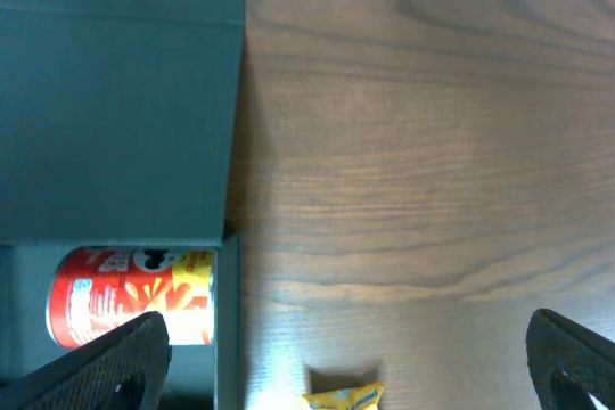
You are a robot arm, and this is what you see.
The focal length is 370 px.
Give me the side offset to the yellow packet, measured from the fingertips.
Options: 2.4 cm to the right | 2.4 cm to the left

2.4 cm to the right

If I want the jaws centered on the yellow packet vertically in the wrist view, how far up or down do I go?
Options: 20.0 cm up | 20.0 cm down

20.0 cm down

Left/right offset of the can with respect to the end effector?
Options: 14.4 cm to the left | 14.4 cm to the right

14.4 cm to the left

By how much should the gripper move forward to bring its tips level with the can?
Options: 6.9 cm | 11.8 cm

11.8 cm

